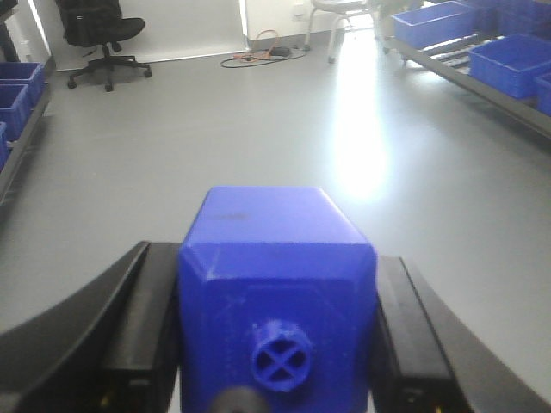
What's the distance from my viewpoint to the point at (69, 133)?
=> Roughly 2.63 metres
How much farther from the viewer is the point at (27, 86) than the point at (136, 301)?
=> Roughly 2.15 metres
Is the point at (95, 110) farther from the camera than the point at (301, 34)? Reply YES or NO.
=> NO
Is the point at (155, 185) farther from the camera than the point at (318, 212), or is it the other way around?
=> The point at (155, 185)
